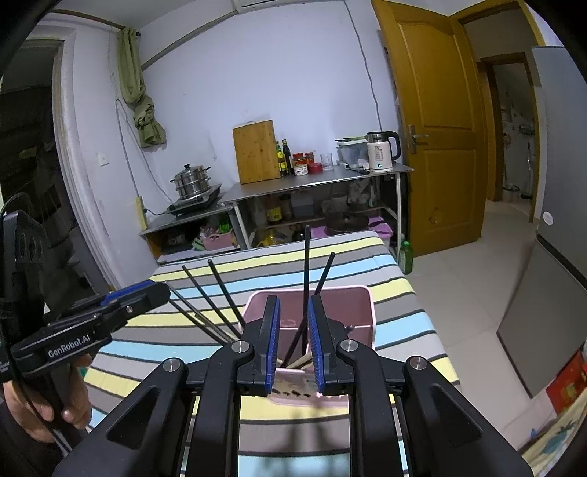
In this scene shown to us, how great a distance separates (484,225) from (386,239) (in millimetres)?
1399

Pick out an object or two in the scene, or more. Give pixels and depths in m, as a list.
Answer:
- holder (361,294): 0.247 m

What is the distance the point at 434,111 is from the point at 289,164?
109.7cm

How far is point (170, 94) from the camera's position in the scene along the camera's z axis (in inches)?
50.34

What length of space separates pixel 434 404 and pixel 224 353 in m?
0.07

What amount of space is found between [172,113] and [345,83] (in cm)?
132.4

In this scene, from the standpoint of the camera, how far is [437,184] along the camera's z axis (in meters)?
1.27

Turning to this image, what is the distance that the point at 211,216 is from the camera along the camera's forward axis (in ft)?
4.45

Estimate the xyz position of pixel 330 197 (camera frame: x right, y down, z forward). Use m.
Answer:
(0.281, -0.351, 1.601)

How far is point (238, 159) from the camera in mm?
1527

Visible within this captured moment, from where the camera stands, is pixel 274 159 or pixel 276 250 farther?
pixel 274 159

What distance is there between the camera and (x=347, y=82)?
1.28 meters

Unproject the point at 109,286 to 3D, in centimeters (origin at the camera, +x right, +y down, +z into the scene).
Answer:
(-126.9, 28.2, 118.4)

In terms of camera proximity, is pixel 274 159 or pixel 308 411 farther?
pixel 274 159

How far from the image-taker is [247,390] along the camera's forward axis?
64 mm

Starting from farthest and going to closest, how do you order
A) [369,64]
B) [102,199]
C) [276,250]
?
1. [369,64]
2. [102,199]
3. [276,250]

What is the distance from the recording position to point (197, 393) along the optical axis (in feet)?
0.21

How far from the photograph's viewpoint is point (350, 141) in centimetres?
127.8
